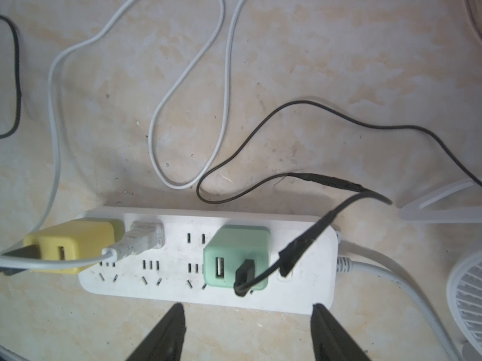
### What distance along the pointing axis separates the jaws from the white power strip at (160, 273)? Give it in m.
0.062 meters

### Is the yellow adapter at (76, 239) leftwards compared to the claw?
Yep

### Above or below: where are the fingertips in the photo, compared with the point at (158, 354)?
Above

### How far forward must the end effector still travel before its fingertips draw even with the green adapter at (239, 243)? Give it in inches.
1.5 inches

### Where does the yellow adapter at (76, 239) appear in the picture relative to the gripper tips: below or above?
Above

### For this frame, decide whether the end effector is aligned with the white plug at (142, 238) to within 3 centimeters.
Nope

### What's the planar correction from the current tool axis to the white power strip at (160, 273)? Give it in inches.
Left: 3.0 inches, then down: 2.1 inches

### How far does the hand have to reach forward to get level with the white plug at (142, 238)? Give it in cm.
5.9 centimeters

